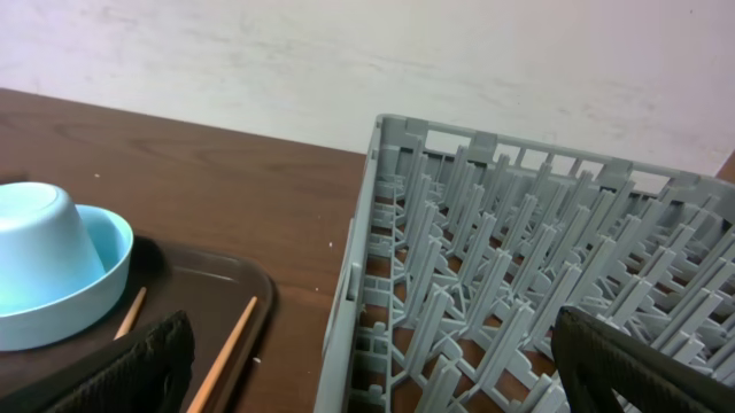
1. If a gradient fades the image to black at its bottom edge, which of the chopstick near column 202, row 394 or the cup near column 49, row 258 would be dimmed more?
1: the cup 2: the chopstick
2
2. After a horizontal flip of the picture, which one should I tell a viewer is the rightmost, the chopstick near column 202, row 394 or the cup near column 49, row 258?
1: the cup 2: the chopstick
1
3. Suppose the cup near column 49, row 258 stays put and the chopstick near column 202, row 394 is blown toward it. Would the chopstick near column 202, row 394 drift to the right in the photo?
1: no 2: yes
1
